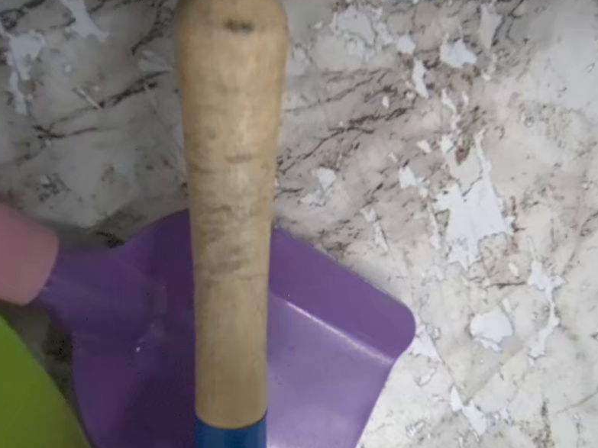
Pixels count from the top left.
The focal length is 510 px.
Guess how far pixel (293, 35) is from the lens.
Approximately 15.1 centimetres.

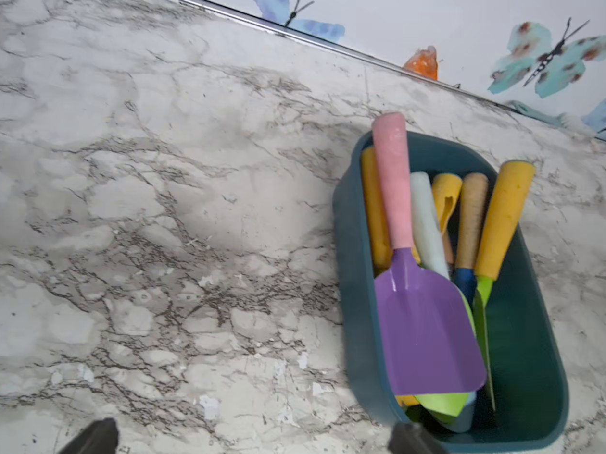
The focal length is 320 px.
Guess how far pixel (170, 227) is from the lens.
Approximately 26.2 centimetres.

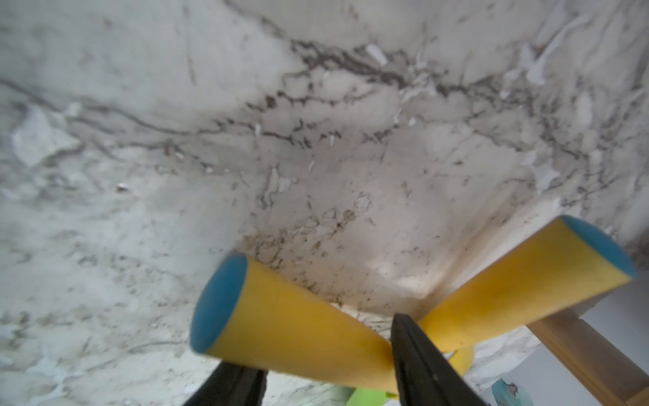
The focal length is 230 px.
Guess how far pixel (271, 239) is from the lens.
Approximately 7.4 centimetres.

